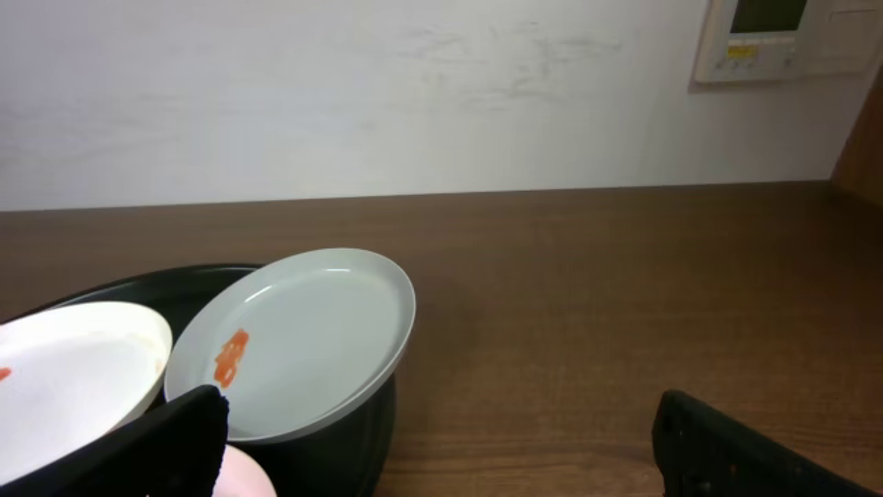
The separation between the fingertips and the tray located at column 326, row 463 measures 8.3 in.
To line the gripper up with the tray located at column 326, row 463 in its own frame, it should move 2.7 in left and 6.3 in down.
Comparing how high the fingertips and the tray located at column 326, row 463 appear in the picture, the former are higher.
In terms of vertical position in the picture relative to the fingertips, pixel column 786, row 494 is further down.
